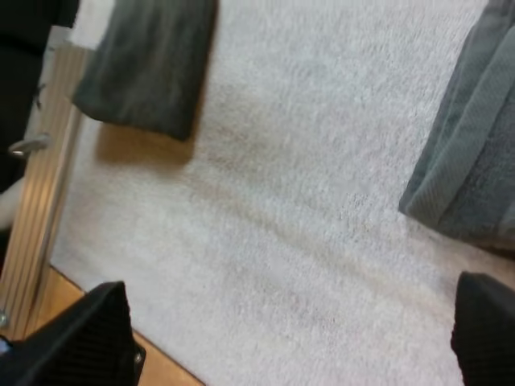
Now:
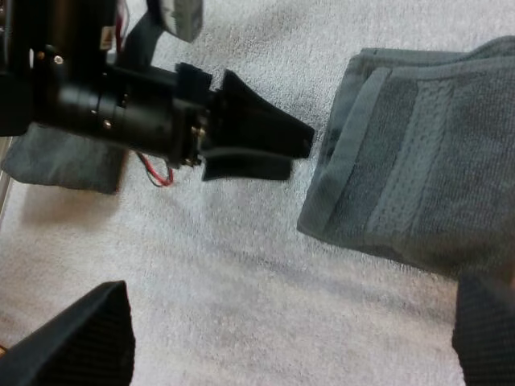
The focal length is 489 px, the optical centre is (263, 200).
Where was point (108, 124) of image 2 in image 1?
moved
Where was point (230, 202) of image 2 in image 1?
[317, 165]
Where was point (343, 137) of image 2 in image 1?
[474, 99]
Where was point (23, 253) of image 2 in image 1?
[97, 193]
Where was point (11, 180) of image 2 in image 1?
[84, 114]
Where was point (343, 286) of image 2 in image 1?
[451, 285]
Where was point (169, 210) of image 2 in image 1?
[247, 166]
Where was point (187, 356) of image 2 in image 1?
[260, 330]
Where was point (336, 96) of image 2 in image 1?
[466, 42]
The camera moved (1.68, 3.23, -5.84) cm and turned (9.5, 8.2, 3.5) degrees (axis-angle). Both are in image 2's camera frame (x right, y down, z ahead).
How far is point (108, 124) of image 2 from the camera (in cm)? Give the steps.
Same point in image 1: it moved, so can't triangulate
Depth by eye ≈ 32.1 cm
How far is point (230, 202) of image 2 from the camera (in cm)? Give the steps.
Same point in image 1: (317, 165)
Lens distortion: small
With the camera's turn undone = (317, 165) rotated by (-9.5, -8.2, -3.5) degrees = (247, 245)
Shift in y = 245 - 202 = 43 px
Pixels from centre = 245 - 200 = 45 px
Depth = (focal length · move down - pixels from centre · move ahead) / shift = (489 · 3.23 - 45 · (-5.84)) / 43 = (1579.47 - (-262.8)) / 43 = 1842.27 / 43 = 42.8 cm
